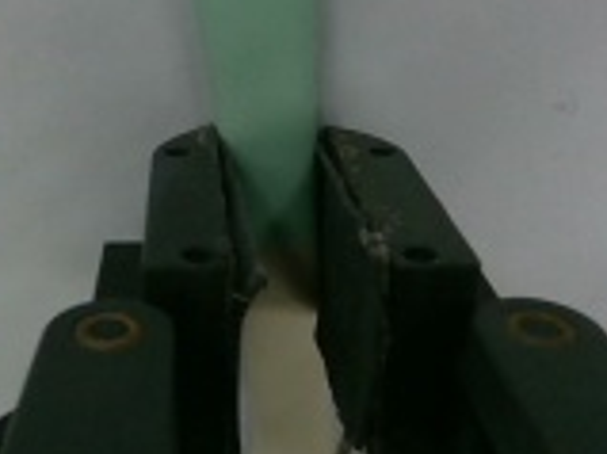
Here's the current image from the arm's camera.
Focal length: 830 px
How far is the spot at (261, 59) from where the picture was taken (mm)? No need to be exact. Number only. 85
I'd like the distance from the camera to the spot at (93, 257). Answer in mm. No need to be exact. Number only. 109
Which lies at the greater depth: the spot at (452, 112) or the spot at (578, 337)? spot at (452, 112)
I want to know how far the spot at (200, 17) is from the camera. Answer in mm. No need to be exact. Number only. 88
